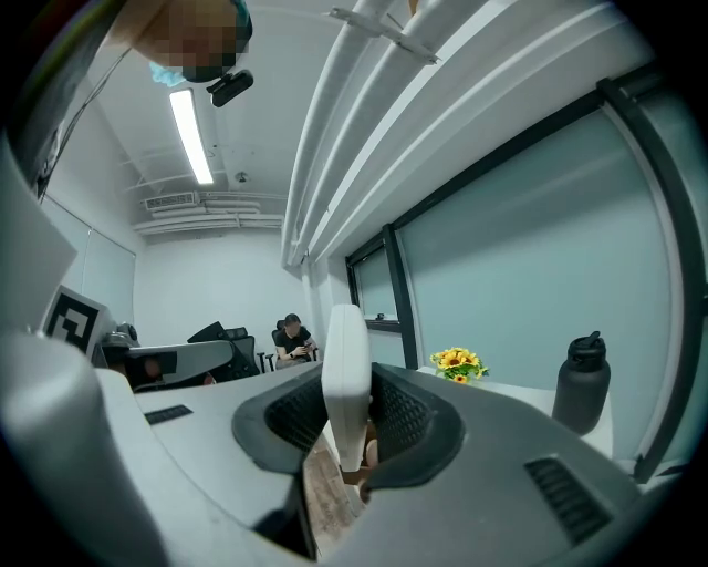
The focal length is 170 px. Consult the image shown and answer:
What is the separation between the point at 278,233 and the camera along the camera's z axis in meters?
2.987

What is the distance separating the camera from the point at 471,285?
0.878m

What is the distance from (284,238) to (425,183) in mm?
1547

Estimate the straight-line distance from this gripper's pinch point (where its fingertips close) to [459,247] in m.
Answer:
1.087

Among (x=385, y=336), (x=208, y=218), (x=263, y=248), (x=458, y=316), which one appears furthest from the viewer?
(x=263, y=248)

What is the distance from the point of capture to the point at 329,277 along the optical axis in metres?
2.125

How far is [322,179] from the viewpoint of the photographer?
3.456 feet

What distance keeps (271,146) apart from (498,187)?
2.473 meters

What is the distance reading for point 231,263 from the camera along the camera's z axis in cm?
255.6

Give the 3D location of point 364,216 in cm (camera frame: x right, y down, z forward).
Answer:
(8.9, -49.8, 125.1)

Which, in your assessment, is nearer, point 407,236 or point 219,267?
point 407,236

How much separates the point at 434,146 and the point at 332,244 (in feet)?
4.915

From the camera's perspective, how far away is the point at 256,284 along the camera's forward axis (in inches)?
105.52

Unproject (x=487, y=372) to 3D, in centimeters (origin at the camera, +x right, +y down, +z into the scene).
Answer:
(48.6, 33.2, 46.8)

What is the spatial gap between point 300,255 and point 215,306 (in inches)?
67.47

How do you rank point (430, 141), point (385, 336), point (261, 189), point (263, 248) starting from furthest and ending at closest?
1. point (263, 248)
2. point (261, 189)
3. point (385, 336)
4. point (430, 141)

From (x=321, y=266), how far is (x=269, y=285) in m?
1.092

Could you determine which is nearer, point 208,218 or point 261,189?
point 208,218

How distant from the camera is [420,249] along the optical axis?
121.4 centimetres

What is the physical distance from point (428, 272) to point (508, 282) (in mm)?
548

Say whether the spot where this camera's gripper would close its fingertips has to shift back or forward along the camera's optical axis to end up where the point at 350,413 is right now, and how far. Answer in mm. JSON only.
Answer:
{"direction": "back", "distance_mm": 32}

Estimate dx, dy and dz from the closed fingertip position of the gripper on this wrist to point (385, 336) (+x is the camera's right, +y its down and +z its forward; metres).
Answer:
(0.351, 0.531, 1.610)

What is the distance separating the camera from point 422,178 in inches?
32.77

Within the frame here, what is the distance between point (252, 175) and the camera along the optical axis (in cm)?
210.0

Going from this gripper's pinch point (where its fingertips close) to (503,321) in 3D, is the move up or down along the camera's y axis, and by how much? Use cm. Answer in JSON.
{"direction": "down", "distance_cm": 16.5}

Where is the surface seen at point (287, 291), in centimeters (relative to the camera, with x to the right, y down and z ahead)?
(-117.5, 19.4, 288.4)
